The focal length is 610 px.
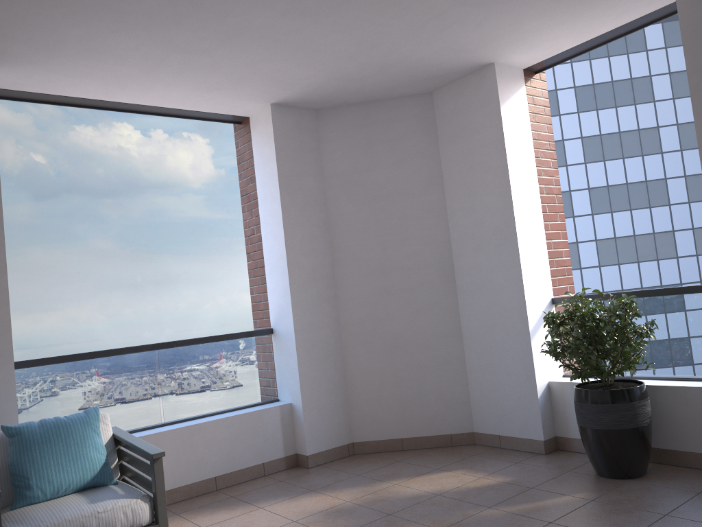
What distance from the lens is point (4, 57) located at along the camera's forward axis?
11.8 ft

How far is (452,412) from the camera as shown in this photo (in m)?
4.91

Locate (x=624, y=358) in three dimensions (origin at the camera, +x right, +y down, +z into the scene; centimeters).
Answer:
(167, 58, 370)

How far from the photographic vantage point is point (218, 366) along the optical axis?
15.5 ft

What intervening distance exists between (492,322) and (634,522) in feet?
6.20

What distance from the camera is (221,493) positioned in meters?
4.32

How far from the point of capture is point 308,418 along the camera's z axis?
15.6ft

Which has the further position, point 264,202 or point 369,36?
point 264,202

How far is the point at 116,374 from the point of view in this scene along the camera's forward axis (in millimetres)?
4259

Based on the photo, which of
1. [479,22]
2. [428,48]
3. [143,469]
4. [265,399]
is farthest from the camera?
[265,399]

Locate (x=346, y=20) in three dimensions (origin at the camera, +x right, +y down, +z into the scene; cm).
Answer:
(-3, -144, 362)

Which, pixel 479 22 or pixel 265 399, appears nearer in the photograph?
pixel 479 22

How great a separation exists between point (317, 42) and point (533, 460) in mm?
3183

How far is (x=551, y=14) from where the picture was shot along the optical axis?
3.84 metres

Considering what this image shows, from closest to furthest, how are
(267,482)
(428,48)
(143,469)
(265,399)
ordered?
(143,469) < (428,48) < (267,482) < (265,399)

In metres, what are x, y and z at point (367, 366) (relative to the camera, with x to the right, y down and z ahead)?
(0.13, 0.85, 5.01)

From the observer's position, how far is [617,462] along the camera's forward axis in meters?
3.64

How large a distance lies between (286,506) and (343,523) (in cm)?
57

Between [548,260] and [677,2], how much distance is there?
6.29 ft

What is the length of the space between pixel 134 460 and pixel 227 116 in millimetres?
2885

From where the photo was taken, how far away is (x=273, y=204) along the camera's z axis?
4936 mm

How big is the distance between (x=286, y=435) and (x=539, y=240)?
8.14 ft
